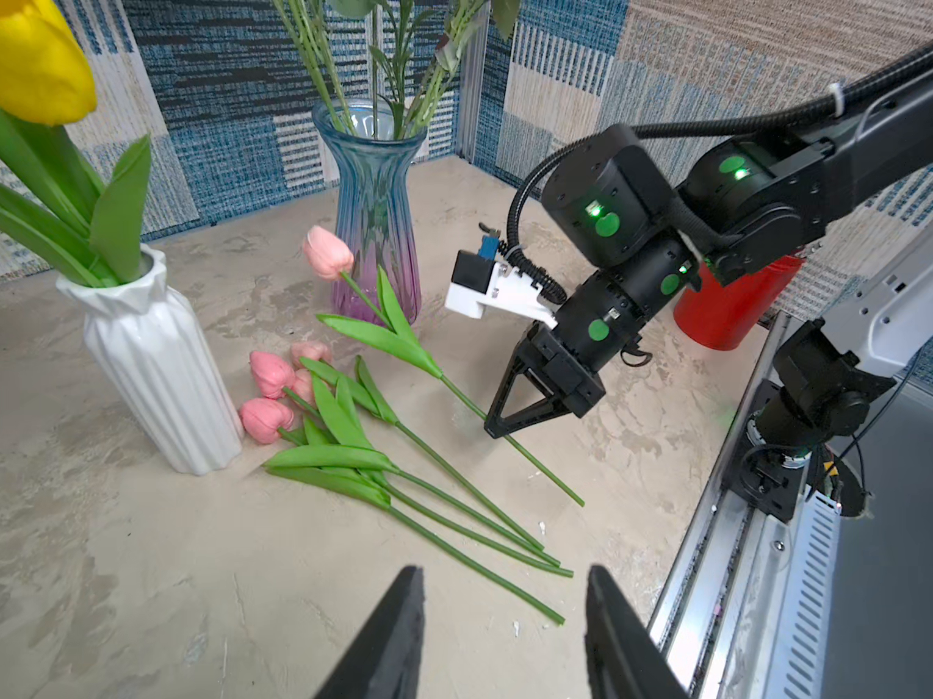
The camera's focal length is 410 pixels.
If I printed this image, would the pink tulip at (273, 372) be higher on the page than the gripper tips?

yes

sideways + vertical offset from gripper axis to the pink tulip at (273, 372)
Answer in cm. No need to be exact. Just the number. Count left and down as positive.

21, 9

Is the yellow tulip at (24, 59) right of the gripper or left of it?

left

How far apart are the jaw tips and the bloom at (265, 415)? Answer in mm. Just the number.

342

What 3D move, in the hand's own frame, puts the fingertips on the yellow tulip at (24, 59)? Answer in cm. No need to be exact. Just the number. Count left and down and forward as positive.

16, -11, 10

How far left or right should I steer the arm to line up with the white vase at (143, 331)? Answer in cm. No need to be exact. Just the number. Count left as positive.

22

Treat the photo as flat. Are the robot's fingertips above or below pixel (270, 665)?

above

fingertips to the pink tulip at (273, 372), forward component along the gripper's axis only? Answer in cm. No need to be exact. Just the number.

26

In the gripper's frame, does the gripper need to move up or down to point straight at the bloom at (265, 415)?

down

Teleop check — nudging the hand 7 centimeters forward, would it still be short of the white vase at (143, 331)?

yes

